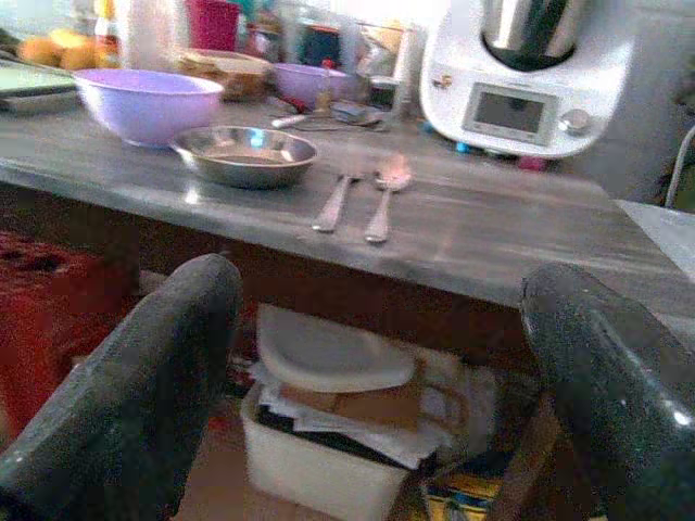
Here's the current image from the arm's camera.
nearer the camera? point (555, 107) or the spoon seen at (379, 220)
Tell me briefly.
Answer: Looks like the spoon seen at (379, 220).
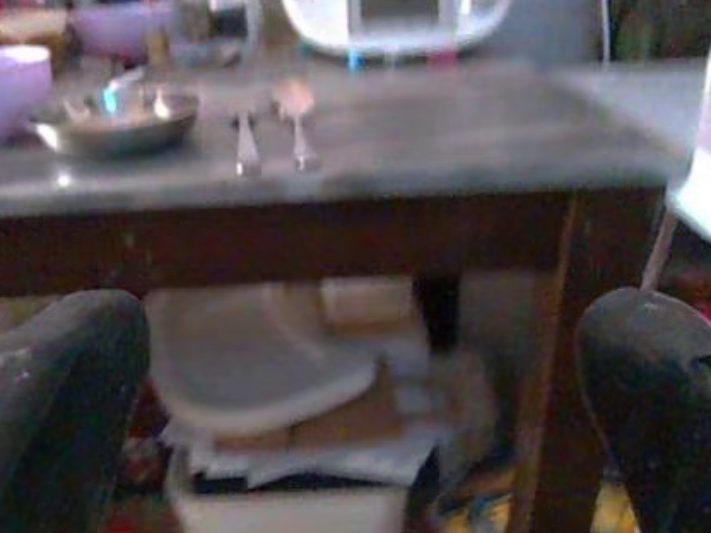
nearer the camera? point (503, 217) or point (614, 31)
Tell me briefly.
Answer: Looks like point (503, 217).
